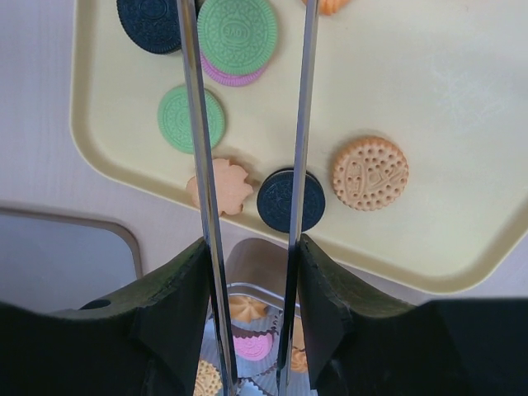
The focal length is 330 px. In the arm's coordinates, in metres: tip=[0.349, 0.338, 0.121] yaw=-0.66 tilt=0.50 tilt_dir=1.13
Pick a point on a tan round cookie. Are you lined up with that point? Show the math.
Tan round cookie: at (371, 168)
Going straight down, the gripper lands at: (271, 187)
Error right in the picture ≈ 0.064 m
Error up in the picture ≈ 0.014 m
Picture right, in the arm's axes = (cos(yaw), sin(yaw)) = (cos(-0.66), sin(-0.66)) = (0.790, -0.613)
Picture up, in the arm's axes = (-sin(yaw), cos(yaw)) = (0.613, 0.790)
Move = error right * picture right + error up * picture up = 0.064 * (0.790, -0.613) + 0.014 * (0.613, 0.790) = (0.059, -0.028) m
Goal = tip + move = (0.349, 0.338) + (0.059, -0.028) = (0.408, 0.310) m
Length of the move = sqrt(0.059^2 + (-0.028)^2) = 0.065 m
Lined up (within 0.02 m)? 0.065 >= 0.02, so no
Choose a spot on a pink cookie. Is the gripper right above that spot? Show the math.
Pink cookie: at (252, 348)
Going straight down, the gripper lands at: (271, 187)
Error right in the picture ≈ -0.017 m
Error up in the picture ≈ -0.148 m
Picture right, in the arm's axes = (cos(yaw), sin(yaw)) = (cos(-0.66), sin(-0.66)) = (0.790, -0.613)
Picture up, in the arm's axes = (-sin(yaw), cos(yaw)) = (0.613, 0.790)
Move = error right * picture right + error up * picture up = -0.017 * (0.790, -0.613) + (-0.148) * (0.613, 0.790) = (-0.104, -0.106) m
Goal = tip + move = (0.349, 0.338) + (-0.104, -0.106) = (0.245, 0.232) m
Length of the move = sqrt((-0.104)^2 + (-0.106)^2) = 0.148 m
Lined up (within 0.02 m)? 0.148 >= 0.02, so no
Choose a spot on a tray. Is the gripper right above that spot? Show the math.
Tray: at (427, 76)
Going straight down, the gripper lands at: (271, 187)
Error right in the picture ≈ 0.092 m
Error up in the picture ≈ 0.069 m
Picture right, in the arm's axes = (cos(yaw), sin(yaw)) = (cos(-0.66), sin(-0.66)) = (0.790, -0.613)
Picture up, in the arm's axes = (-sin(yaw), cos(yaw)) = (0.613, 0.790)
Move = error right * picture right + error up * picture up = 0.092 * (0.790, -0.613) + 0.069 * (0.613, 0.790) = (0.115, -0.002) m
Goal = tip + move = (0.349, 0.338) + (0.115, -0.002) = (0.464, 0.336) m
Length of the move = sqrt(0.115^2 + (-0.002)^2) = 0.115 m
Lined up (within 0.02 m)? 0.115 >= 0.02, so no
